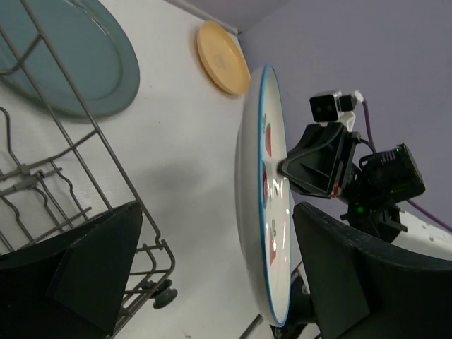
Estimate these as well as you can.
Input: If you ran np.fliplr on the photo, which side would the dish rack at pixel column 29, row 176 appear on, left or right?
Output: right
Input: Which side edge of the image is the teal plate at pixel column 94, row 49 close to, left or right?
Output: left
